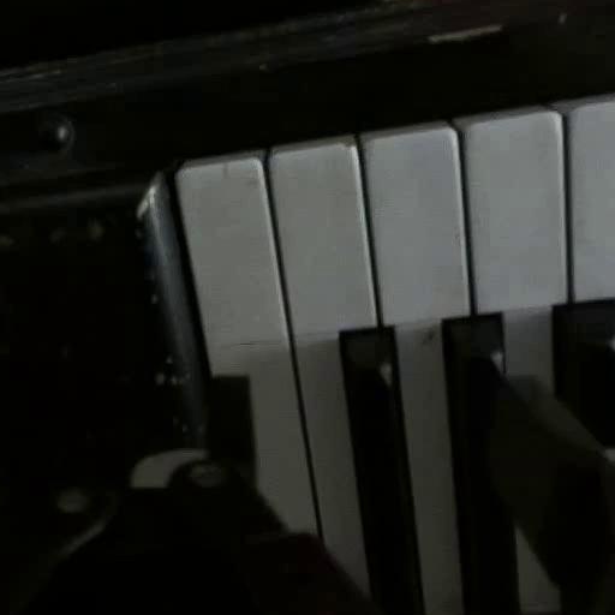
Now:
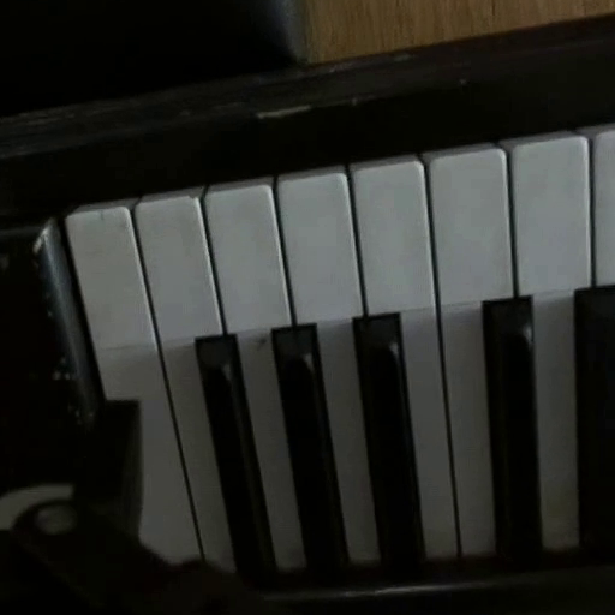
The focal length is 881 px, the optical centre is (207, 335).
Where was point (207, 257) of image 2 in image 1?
[362, 225]
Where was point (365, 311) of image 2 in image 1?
[571, 296]
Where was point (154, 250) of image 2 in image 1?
[292, 216]
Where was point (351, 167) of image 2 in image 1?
[557, 107]
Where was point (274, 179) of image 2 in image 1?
[452, 123]
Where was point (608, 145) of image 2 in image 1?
out of view
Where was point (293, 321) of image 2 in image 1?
[472, 309]
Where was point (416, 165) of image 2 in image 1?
out of view
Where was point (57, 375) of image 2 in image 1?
[160, 378]
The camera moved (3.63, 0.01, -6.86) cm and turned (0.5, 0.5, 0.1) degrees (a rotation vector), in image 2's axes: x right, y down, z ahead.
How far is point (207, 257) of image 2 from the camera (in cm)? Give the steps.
Match in image 1: (362, 225)
Lens distortion: small
Corrected for the turn = (362, 225) rotated by (-0.5, -0.5, -0.1) degrees = (354, 233)
Disparity in x = 354 - 207 = 147 px
Pixels from centre = 354 - 207 = 147 px
Depth = (focal length * move right - pixels from centre * move ahead) / disparity = (881 * 3.63 - 147 * (-6.86)) / 147 = (3198.03 - (-1008.42)) / 147 = 4206.45 / 147 = 28.6 cm
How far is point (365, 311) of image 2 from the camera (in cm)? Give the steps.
Match in image 1: (571, 296)
Lens distortion: small
Corrected for the turn = (571, 296) rotated by (-0.5, -0.5, -0.1) degrees = (562, 303)
Disparity in x = 562 - 365 = 197 px
Pixels from centre = 562 - 207 = 355 px
Depth = (focal length * move right - pixels from centre * move ahead) / disparity = (881 * 3.63 - 355 * (-6.86)) / 197 = (3198.03 - (-2435.3)) / 197 = 5633.33 / 197 = 28.6 cm
